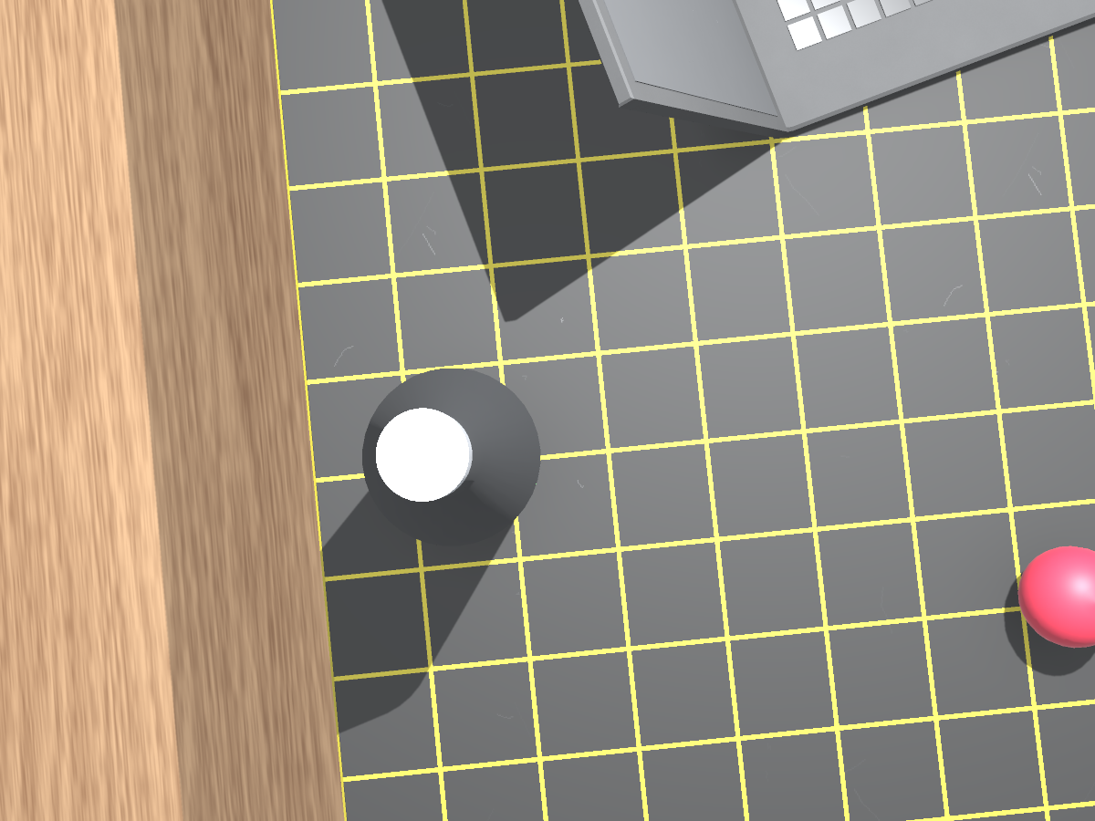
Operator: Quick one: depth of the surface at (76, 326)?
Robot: 1.503 metres
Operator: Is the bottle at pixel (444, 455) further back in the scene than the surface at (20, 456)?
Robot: no
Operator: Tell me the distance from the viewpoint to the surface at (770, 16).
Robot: 0.656 metres
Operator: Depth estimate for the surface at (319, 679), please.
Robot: 1.483 metres
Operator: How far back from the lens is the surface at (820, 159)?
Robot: 0.665 metres
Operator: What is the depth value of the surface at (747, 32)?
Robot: 0.655 metres
